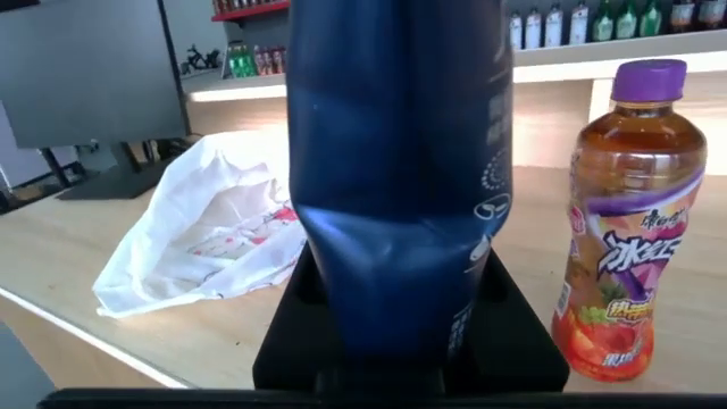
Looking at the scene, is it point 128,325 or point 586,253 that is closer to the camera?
point 586,253

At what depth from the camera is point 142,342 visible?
1.296ft

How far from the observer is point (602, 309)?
0.242m

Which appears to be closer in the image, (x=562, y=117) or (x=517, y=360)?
(x=517, y=360)

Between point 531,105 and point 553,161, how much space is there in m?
0.099

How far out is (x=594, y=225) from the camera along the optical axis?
0.217 m

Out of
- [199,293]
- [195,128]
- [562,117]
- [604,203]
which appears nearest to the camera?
[604,203]

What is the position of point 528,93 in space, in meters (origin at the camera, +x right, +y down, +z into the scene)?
(0.249, -0.166, 0.564)

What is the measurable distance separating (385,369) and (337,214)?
0.099 ft

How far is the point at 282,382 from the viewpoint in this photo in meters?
0.066

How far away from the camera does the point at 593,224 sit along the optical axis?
8.56 inches

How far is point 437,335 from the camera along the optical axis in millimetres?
65

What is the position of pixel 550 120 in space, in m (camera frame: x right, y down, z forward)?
(0.285, -0.126, 0.569)

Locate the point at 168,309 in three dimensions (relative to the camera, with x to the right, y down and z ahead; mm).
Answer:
(-230, 125, 437)

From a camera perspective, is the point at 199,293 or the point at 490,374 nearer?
the point at 490,374

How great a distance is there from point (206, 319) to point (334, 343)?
0.394m

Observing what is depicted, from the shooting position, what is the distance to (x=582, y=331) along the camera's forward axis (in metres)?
0.259

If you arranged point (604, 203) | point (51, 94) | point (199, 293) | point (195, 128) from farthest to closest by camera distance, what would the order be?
point (195, 128) > point (51, 94) > point (199, 293) > point (604, 203)

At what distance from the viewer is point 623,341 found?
0.819 feet

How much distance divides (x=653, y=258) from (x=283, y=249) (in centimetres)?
35.8

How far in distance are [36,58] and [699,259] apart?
1.163 m

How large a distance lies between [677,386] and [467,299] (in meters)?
0.311

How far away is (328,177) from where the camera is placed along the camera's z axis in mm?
56
